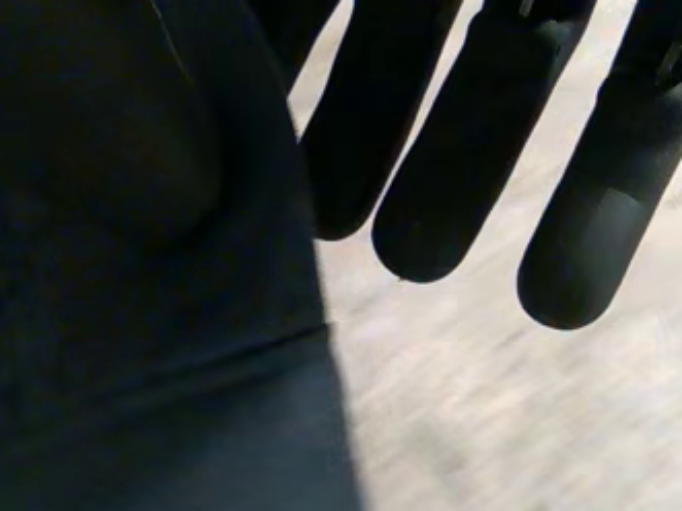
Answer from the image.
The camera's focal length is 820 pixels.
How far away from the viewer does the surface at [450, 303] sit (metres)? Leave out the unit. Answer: 0.586
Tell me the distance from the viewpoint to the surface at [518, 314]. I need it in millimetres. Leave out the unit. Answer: 590
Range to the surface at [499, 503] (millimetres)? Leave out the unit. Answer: 543
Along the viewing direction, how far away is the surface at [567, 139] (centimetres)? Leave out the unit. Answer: 64.1
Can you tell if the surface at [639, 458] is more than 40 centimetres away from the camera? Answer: yes
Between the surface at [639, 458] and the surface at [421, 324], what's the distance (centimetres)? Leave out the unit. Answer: 17.9
